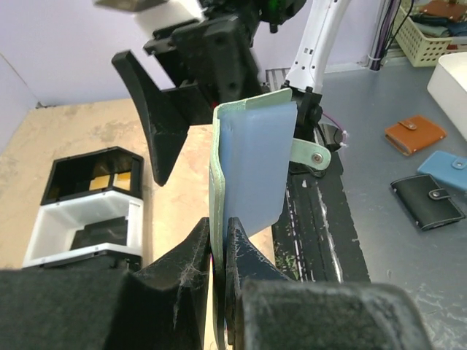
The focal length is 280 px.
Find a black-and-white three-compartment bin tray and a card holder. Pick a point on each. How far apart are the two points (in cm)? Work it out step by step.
Black-and-white three-compartment bin tray: pixel (88, 226), depth ≈ 58.0 cm
Card holder: pixel (425, 200), depth ≈ 50.9 cm
Difference across the image ≈ 65.0 cm
Depth difference = 58.0 - 50.9 = 7.1 cm
Straight-line distance = √(difference across the image² + depth difference²) = √(65.0² + 7.1²) = 65.4 cm
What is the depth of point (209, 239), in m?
0.115
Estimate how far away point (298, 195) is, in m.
0.574
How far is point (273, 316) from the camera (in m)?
0.030
